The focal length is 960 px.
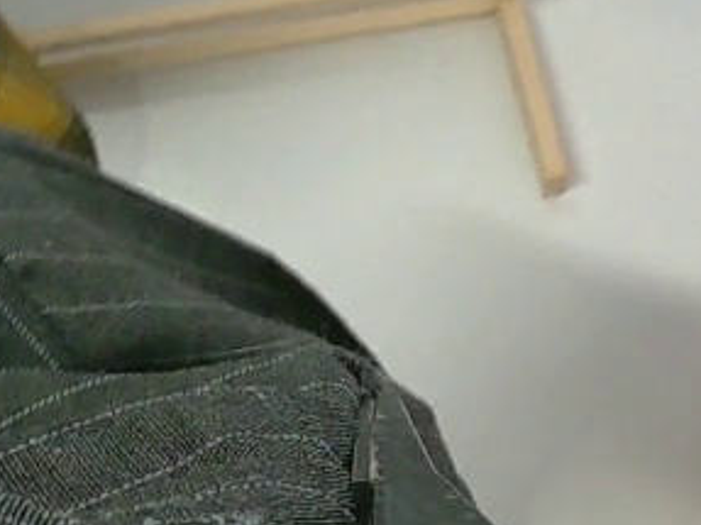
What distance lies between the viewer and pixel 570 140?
0.57 metres

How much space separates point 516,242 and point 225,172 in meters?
0.17

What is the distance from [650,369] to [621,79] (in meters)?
0.18

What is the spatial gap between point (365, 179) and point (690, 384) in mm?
214

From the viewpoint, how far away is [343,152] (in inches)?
22.38

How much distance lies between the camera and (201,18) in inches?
22.26

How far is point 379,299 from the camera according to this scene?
531mm

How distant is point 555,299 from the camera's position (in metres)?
0.53

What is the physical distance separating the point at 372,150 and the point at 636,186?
0.509 feet

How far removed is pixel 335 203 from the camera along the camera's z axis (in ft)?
1.82

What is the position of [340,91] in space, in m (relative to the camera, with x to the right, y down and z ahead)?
(-0.005, -0.103, 0.586)

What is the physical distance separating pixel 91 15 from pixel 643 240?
1.210 feet

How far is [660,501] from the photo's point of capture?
1.570 ft

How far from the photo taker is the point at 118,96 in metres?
0.59

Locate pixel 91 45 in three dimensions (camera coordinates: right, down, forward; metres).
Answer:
(-0.152, -0.128, 0.576)

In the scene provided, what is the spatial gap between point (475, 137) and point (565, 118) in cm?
5.6

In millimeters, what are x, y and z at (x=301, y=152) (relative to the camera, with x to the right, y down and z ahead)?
(-28, -64, 569)

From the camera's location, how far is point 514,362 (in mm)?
513
